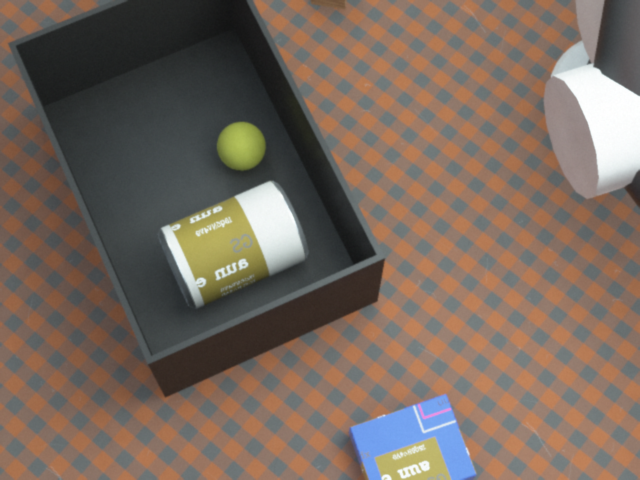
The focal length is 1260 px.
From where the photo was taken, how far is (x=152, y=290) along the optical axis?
1090 millimetres

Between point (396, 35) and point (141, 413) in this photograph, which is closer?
point (141, 413)

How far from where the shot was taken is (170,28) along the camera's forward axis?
1123mm

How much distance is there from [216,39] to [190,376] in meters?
0.328

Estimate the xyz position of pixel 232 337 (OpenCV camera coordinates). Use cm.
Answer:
(-6.9, 7.7, 98.7)

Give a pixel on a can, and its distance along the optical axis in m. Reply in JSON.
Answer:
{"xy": [233, 244], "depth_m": 1.028}

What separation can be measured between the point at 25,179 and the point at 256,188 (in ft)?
0.726

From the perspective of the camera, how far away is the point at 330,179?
1032 millimetres

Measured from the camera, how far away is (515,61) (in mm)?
1169

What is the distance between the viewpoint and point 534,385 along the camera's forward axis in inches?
42.03

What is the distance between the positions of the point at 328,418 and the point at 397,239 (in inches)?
6.73

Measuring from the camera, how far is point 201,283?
1.028 m

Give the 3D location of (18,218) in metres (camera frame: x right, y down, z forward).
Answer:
(-0.267, -0.019, 1.114)

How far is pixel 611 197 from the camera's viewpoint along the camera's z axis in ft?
3.689

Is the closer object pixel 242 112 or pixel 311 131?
pixel 311 131

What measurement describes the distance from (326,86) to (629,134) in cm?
36.3

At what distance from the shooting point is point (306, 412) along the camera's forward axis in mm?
1059

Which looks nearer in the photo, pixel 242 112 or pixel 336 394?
pixel 336 394
